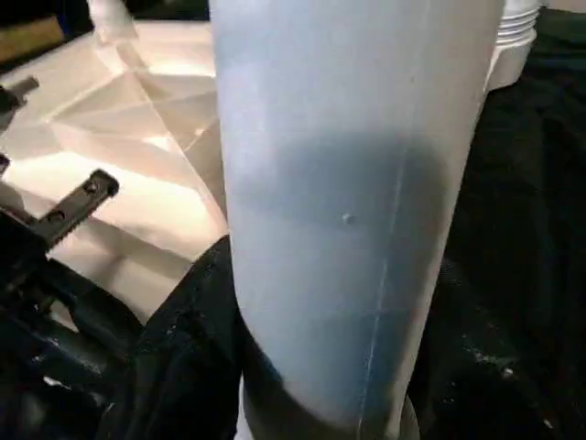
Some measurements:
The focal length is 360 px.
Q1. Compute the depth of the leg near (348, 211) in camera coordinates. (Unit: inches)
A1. 2.0 inches

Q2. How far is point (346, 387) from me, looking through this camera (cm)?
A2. 6.9 centimeters

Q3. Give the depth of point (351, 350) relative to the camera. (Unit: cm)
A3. 6.4 centimeters

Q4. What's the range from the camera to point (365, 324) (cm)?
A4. 6.1 centimeters

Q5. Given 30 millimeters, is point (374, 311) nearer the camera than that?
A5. no

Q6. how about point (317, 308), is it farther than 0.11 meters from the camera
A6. no

